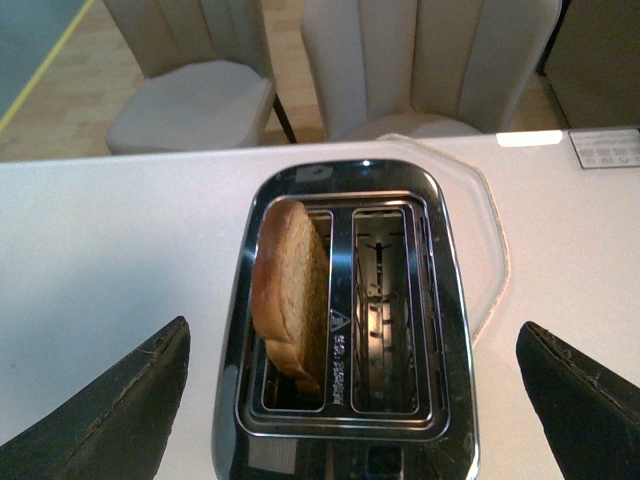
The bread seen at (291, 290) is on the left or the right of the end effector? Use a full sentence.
The bread seen at (291, 290) is positioned to the gripper's left.

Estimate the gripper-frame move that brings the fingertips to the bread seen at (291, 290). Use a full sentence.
Using the gripper's own axes, the move from the fingertips to the bread seen at (291, 290) is 2.6 cm to the left, 7.9 cm down and 12.4 cm forward.

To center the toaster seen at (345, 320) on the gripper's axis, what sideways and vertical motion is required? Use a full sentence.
Aligning the claw with the toaster seen at (345, 320) in the tool frame takes 0.8 cm to the right and 9.9 cm down.

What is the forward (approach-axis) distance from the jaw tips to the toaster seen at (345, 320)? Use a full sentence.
Counting only the direction the gripper points, the toaster seen at (345, 320) is ahead of the jaw tips by 12.0 cm.

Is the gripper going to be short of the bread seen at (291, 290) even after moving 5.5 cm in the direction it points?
Yes.

